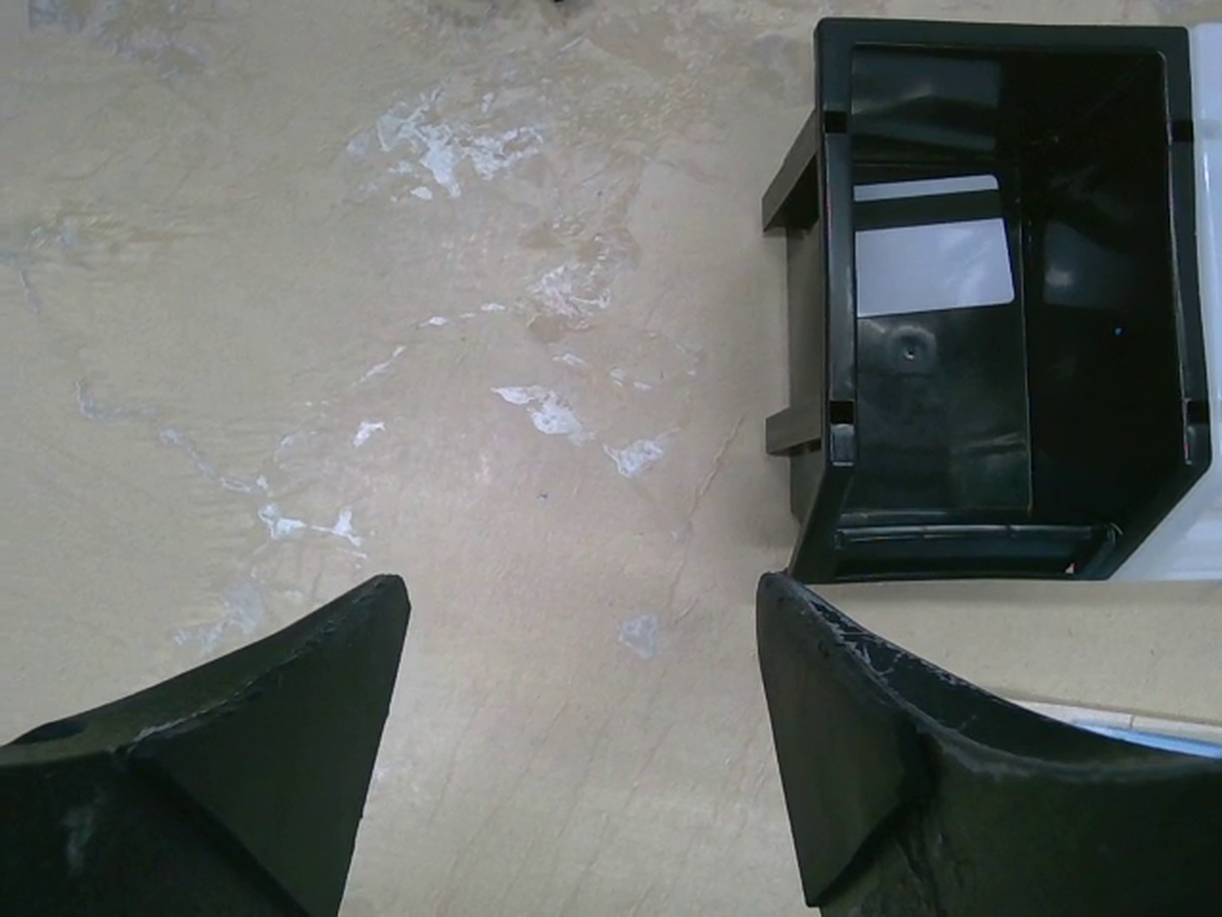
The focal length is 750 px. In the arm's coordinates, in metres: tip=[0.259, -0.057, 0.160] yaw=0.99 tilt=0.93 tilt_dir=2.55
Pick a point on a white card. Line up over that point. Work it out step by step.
White card: pixel (936, 258)
Going straight down, the gripper lands at: (586, 564)
Offset right in the image: about 0.141 m
Offset up in the image: about 0.124 m
Image right, in the arm's axes = (cos(yaw), sin(yaw)) = (cos(0.99), sin(0.99)) = (0.549, 0.836)
Image up, in the arm's axes = (-sin(yaw), cos(yaw)) = (-0.836, 0.549)
Move = offset right * image right + offset up * image up = 0.141 * (0.549, 0.836) + 0.124 * (-0.836, 0.549) = (-0.026, 0.186) m
Target = tip + move = (0.259, -0.057) + (-0.026, 0.186) = (0.233, 0.129) m
Length of the move = sqrt((-0.026)^2 + 0.186^2) = 0.188 m
Lined up already (within 0.02 m)? 0.188 >= 0.02, so no
